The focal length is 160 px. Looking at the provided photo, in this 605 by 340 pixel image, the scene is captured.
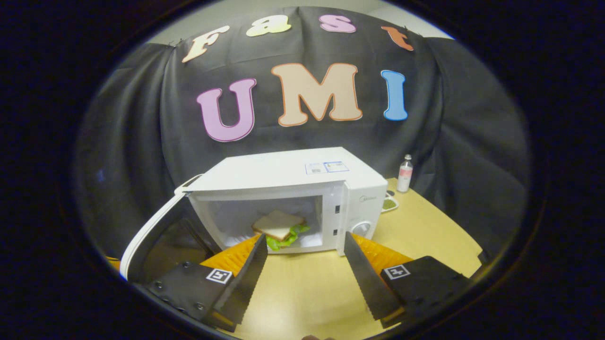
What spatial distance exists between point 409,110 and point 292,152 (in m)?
0.671

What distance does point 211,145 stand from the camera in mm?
609

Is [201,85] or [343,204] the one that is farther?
[201,85]

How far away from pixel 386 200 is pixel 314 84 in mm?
614

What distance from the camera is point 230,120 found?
569mm

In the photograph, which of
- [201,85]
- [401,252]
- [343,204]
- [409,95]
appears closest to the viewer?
[343,204]

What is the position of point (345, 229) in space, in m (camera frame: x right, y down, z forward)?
(0.085, 0.127, 0.280)

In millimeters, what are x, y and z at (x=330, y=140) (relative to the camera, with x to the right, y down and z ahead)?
(119, -167, 640)

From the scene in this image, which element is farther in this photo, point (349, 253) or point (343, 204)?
point (343, 204)

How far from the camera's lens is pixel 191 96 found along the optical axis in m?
0.485

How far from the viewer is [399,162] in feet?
2.326

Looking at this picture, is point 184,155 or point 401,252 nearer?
point 401,252

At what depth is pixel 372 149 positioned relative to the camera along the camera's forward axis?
0.677 metres

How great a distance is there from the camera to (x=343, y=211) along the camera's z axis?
0.271m

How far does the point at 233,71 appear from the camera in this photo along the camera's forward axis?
46.1 cm

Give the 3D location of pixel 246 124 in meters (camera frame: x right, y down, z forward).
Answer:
(-0.240, -0.237, 0.581)

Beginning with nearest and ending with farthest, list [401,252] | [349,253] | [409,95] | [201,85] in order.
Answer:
1. [349,253]
2. [401,252]
3. [201,85]
4. [409,95]

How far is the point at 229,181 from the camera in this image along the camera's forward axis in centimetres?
29.2

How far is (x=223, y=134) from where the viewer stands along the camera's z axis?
59.2cm

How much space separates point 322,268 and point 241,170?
1.127 ft

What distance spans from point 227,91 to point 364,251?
28.70 inches

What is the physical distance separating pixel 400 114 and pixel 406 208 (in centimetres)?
51.5

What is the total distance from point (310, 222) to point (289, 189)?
0.748 ft
